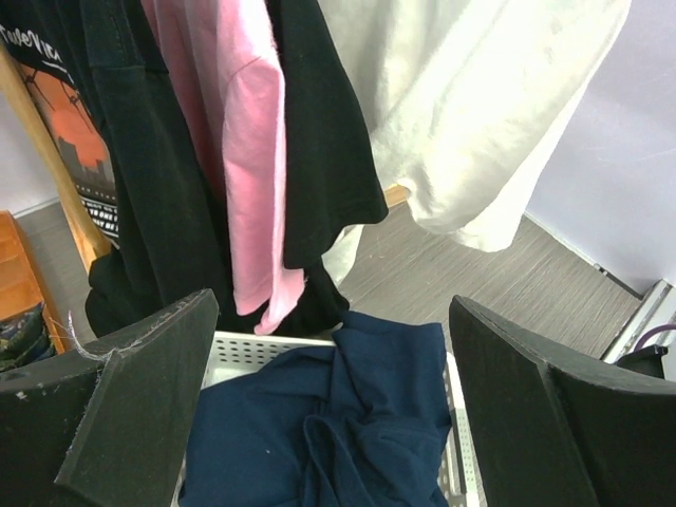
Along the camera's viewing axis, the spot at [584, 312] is 63.3 cm out.
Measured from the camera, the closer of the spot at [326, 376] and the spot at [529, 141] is the spot at [529, 141].
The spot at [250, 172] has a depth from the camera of 23.6 cm.
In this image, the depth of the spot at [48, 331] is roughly 46.6 cm.
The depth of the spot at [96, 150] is 39.3 cm.
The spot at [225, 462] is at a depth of 38.1 cm.
